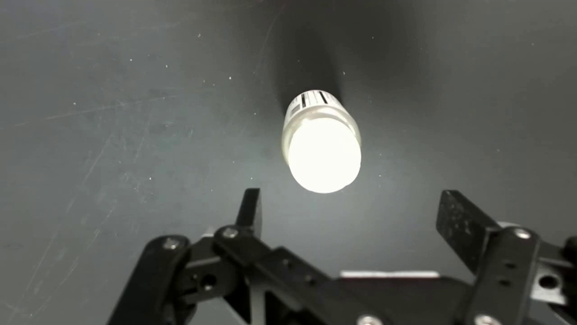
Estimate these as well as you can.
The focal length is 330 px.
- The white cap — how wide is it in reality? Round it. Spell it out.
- four centimetres
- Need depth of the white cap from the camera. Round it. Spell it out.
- eighteen centimetres
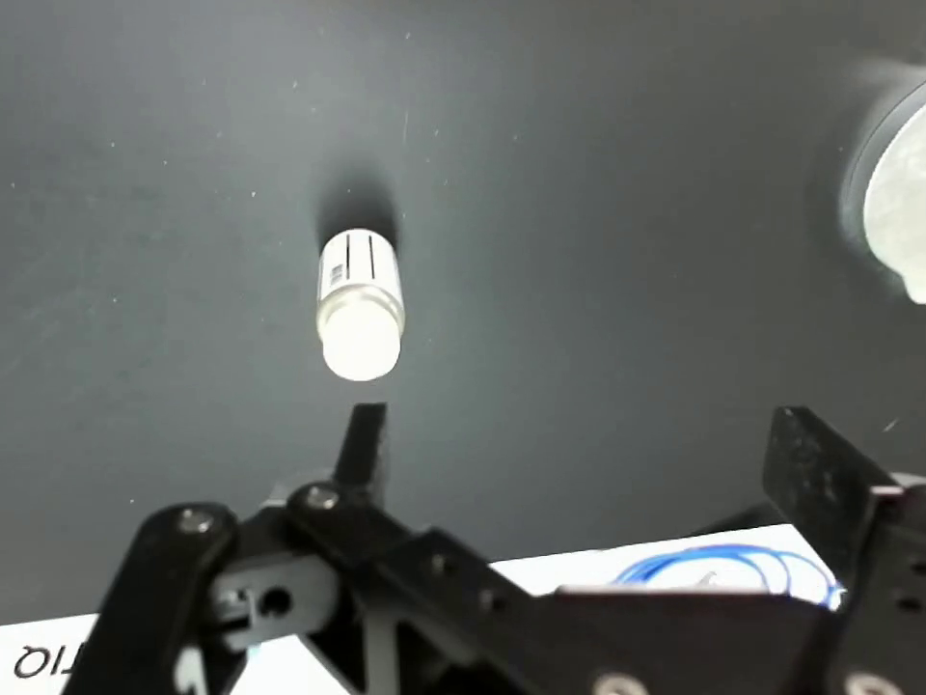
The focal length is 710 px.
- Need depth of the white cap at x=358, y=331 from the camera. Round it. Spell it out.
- thirty-eight centimetres
